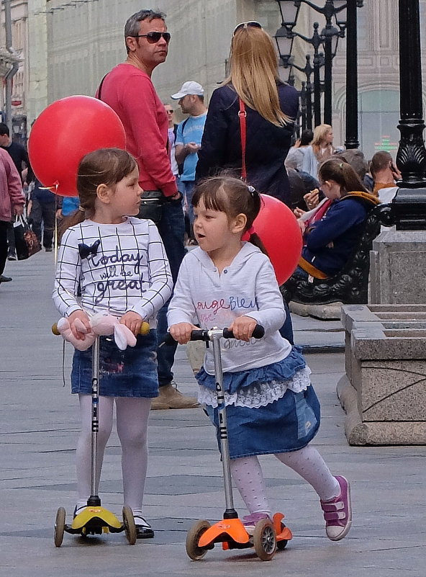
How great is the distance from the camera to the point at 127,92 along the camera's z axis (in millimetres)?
11894

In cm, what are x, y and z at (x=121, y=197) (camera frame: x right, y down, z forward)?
(-30, -30, 811)

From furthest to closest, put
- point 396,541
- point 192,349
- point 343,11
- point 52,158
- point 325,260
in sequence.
point 343,11, point 325,260, point 192,349, point 52,158, point 396,541

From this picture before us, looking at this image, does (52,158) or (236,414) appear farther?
(52,158)

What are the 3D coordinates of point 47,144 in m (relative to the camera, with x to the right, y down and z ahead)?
(-0.72, -0.62, 10.63)

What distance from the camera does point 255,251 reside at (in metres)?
7.74

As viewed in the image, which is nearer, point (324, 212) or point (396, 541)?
point (396, 541)

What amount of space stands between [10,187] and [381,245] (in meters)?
11.8

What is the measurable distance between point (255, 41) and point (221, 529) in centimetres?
438

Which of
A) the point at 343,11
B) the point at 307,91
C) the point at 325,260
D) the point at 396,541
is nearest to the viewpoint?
the point at 396,541

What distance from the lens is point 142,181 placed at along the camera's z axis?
12.1 meters

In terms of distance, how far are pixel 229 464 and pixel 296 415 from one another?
1.36ft

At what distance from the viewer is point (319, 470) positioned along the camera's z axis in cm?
773

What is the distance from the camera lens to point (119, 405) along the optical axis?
814 centimetres

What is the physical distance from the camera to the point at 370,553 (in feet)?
24.0

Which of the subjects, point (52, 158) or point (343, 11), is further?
point (343, 11)

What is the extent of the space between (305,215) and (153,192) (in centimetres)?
757

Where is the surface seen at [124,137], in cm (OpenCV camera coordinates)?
(-39, -67, 1097)

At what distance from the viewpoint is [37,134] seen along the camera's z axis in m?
10.8

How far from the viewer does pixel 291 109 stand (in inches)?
460

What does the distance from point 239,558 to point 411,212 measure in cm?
815

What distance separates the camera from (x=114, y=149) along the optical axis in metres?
8.23

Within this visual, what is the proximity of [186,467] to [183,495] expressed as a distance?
928 mm
